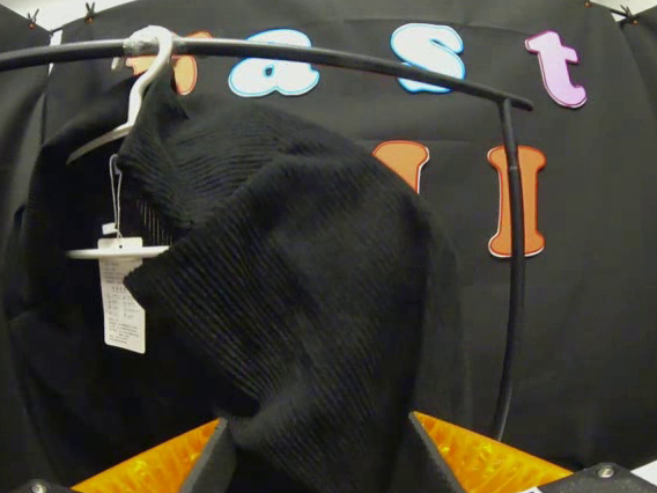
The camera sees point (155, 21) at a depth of 938 mm.
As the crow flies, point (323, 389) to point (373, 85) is 930 mm.
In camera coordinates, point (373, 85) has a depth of 895 mm.
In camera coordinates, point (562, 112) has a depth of 859 mm.
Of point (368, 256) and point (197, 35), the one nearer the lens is point (368, 256).
